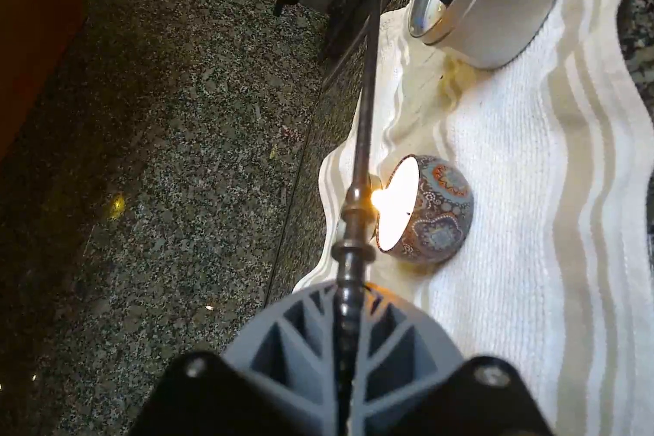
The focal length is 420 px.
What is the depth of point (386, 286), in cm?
28.0
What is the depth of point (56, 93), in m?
0.650
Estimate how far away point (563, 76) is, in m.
0.178
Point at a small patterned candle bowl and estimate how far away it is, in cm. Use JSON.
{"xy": [424, 207], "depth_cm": 21.2}
